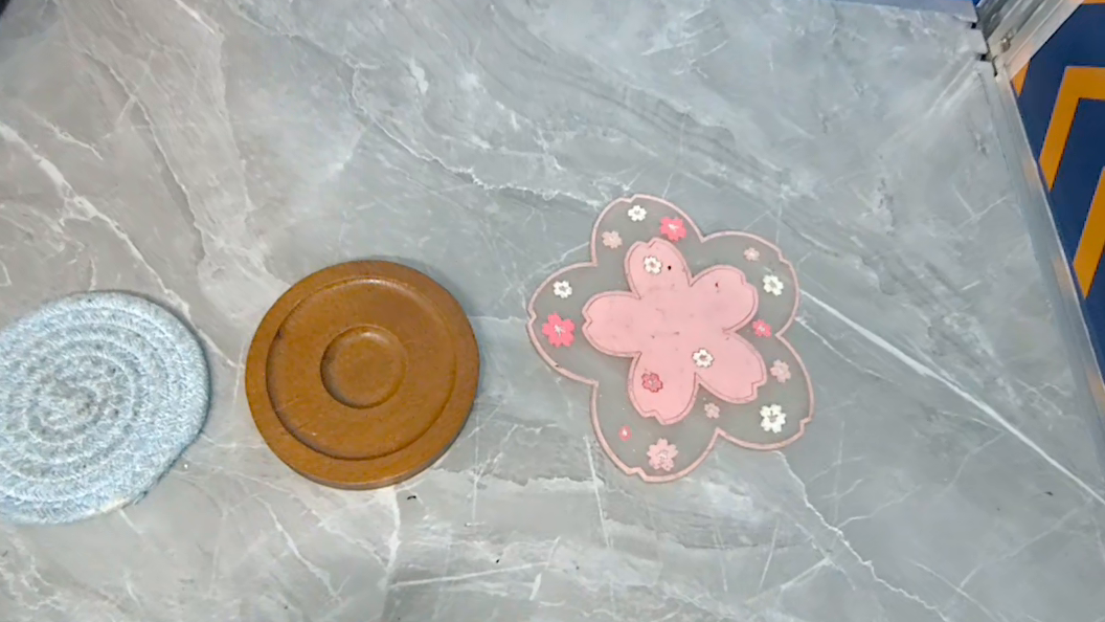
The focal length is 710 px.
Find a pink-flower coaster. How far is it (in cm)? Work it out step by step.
Position in the image: (666, 321)
Endpoints: (630, 198), (707, 454)
Size in the image = √((707 - 630)² + (454 - 198)²) = 267 px
True size ≈ 14.3 cm
Distance = focal length · true size / size in the image = 710 · 14.3 / 267 = 38.0 cm
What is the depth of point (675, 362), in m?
0.37
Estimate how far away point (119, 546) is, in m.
0.31
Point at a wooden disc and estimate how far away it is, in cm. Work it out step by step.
Position in the image: (365, 356)
Endpoints: (246, 374), (477, 374)
Size in the image = 477 - 246 = 231 px
True size ≈ 10.9 cm
Distance = focal length · true size / size in the image = 710 · 10.9 / 231 = 33.5 cm
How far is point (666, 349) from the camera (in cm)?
37.5
